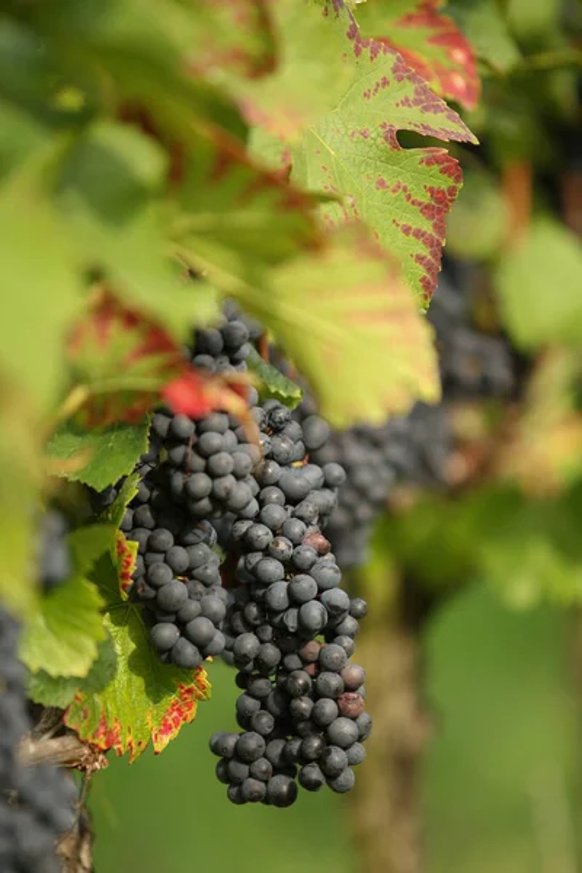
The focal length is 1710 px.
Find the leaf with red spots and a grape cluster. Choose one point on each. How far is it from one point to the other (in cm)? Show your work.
Leaf with red spots: at (134, 681), depth ≈ 74.7 cm
Grape cluster: at (261, 579), depth ≈ 73.1 cm
Gap across the image ≈ 7.2 cm
Depth gap = 74.7 - 73.1 = 1.6 cm
Straight-line distance = √(gap across the image² + depth gap²) = √(7.2² + 1.6²) = 7.4 cm
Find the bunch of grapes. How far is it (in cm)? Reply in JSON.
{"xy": [290, 630], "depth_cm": 72.6}
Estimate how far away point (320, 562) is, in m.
0.738
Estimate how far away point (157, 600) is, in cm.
72.7
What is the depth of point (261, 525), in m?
0.732
